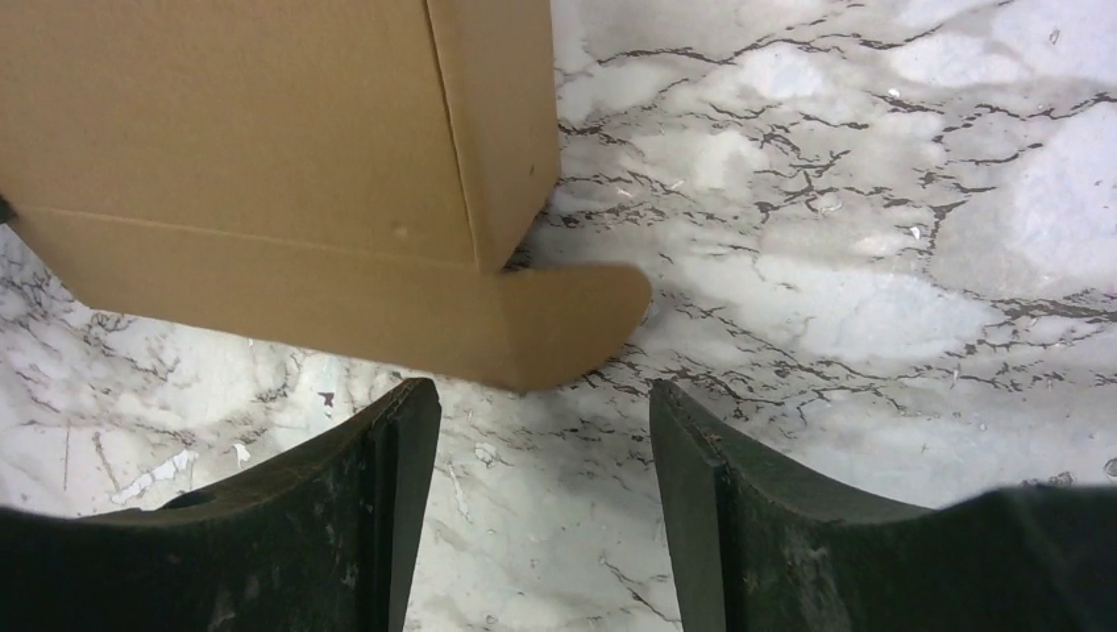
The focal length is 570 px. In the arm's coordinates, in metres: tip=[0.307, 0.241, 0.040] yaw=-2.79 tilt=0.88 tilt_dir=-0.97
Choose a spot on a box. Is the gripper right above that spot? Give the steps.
Box: pixel (281, 157)
Where the gripper would land: (561, 383)
Error right in the image ≈ -0.051 m
Error up in the image ≈ 0.058 m
Image right, in the arm's axes = (cos(yaw), sin(yaw)) = (cos(-2.79), sin(-2.79)) = (-0.939, -0.344)
Image up, in the arm's axes = (-sin(yaw), cos(yaw)) = (0.344, -0.939)
Move = error right · image right + error up · image up = -0.051 · (-0.939, -0.344) + 0.058 · (0.344, -0.939) = (0.068, -0.037) m
New position = tip + move = (0.307, 0.241) + (0.068, -0.037) = (0.375, 0.204) m
Length of the move = √(0.068² + (-0.037)²) = 0.077 m
Lined up (within 0.02 m)? 0.077 ≥ 0.02, so no
